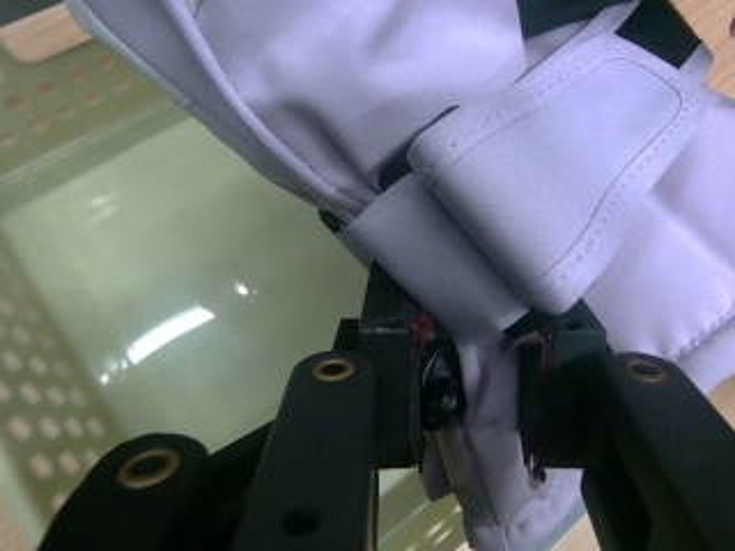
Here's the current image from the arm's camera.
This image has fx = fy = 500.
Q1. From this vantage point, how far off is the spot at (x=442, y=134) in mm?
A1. 75

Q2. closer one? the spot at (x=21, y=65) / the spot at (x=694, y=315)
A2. spot at (x=694, y=315)

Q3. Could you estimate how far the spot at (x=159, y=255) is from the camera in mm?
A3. 265

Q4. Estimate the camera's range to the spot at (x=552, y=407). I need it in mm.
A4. 78

